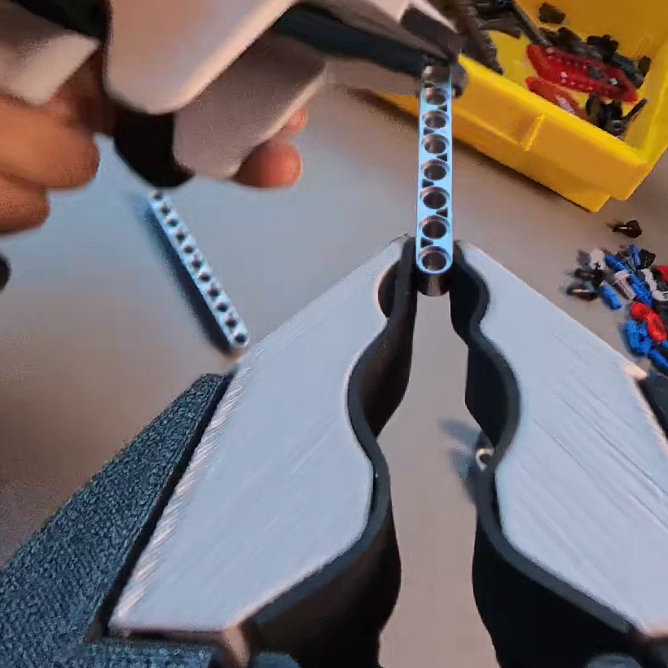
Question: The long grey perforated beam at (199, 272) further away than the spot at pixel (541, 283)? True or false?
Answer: False.

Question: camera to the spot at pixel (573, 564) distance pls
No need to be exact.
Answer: 67mm.

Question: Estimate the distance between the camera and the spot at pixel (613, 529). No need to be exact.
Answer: 70mm.

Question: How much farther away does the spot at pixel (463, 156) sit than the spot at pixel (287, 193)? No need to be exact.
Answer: 56mm.

